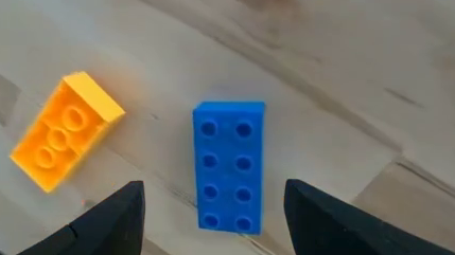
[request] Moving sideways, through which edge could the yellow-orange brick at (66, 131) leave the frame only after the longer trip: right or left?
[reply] Right
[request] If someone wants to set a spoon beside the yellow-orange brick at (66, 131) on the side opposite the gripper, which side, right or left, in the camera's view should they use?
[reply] Left
